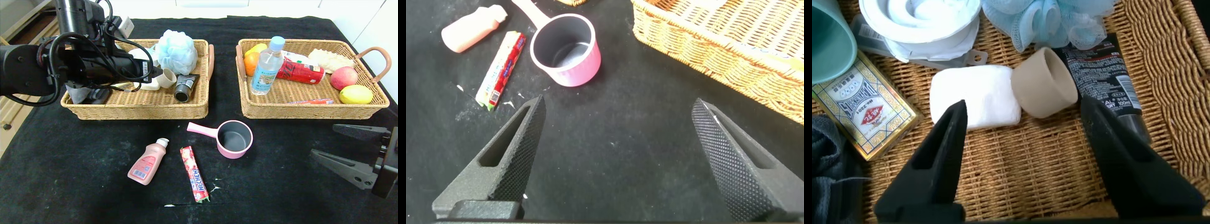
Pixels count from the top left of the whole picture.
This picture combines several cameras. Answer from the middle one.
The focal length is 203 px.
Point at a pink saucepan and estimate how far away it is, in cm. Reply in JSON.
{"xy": [566, 50], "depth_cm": 31.6}
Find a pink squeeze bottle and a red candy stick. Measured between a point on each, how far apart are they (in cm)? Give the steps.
Pink squeeze bottle: at (472, 28), depth ≈ 34.9 cm
Red candy stick: at (501, 69), depth ≈ 31.3 cm
Gap across the image ≈ 10.5 cm
Depth gap = 34.9 - 31.3 = 3.6 cm
Total distance = sqrt(gap across the image^2 + depth gap^2) = sqrt(10.5^2 + 3.6^2) = 11.1 cm
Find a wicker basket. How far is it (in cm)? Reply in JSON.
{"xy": [716, 37], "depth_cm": 19.8}
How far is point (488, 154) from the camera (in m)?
0.085
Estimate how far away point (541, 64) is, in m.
0.253
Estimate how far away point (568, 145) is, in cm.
27.0
